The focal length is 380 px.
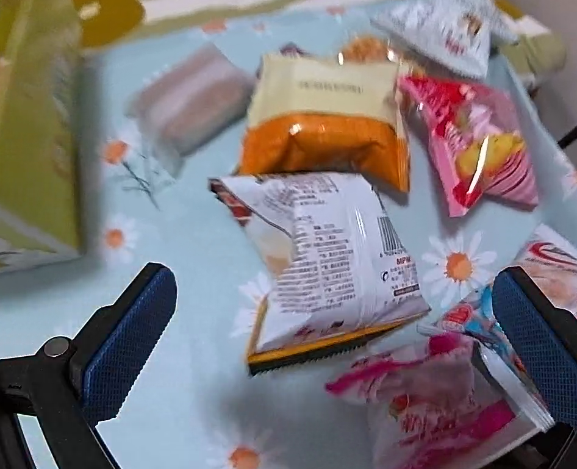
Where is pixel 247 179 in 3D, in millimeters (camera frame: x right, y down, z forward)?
(-24, -31, 210)

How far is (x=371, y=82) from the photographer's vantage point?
236 millimetres

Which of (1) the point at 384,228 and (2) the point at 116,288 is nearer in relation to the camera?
(1) the point at 384,228

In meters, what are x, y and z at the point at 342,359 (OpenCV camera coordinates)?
(0.033, 0.083, 0.235)

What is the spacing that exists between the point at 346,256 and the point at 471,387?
107mm

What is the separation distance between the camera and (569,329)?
6.8 cm

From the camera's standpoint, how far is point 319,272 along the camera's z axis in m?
0.184

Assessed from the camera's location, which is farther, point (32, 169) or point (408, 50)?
point (408, 50)

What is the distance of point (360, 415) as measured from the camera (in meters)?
0.218

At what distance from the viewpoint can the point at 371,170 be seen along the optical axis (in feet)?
0.817

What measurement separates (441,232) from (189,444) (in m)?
0.234

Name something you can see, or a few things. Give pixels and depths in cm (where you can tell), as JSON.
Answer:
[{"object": "light blue daisy cloth", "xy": [177, 410], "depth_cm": 21.9}, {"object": "open green box", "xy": [0, 129]}, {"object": "pink packet", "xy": [482, 147], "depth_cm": 21.7}]

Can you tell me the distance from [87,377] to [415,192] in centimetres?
25.9

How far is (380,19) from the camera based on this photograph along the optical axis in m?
0.287

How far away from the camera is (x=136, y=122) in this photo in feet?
0.940

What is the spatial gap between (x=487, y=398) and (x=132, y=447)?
0.747ft

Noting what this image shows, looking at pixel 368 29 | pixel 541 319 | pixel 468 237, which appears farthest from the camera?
pixel 368 29

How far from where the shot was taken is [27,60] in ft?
0.577
